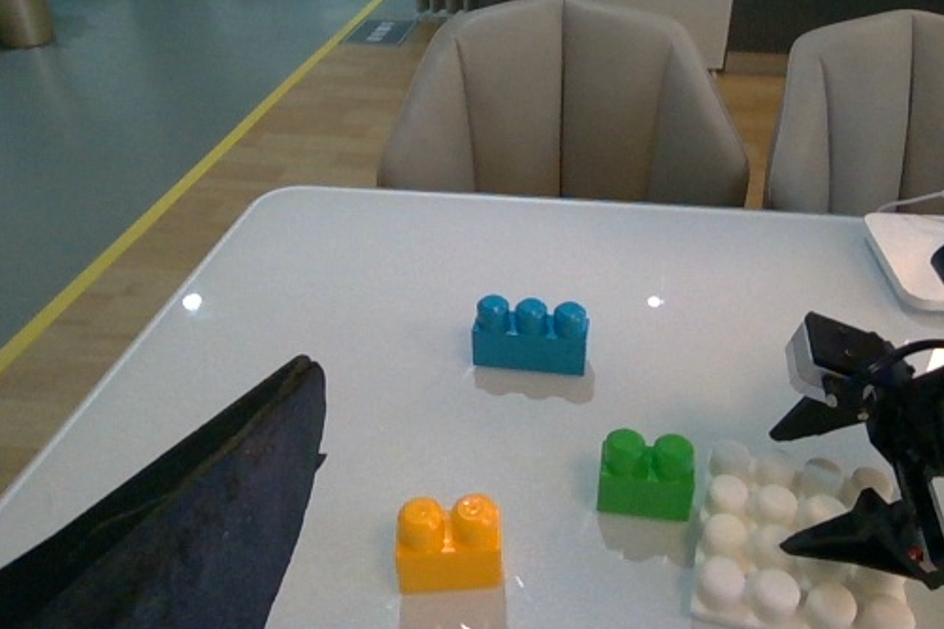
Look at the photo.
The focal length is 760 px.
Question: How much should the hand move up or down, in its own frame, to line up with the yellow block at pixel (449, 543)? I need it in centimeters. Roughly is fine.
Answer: down 31

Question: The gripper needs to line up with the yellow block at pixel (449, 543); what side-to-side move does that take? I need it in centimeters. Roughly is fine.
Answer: left 7

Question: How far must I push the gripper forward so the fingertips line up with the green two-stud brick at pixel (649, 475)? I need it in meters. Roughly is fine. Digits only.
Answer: 0.26

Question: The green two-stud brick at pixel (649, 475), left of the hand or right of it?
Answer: right

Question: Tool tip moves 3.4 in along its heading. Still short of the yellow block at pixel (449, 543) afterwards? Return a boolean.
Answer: True

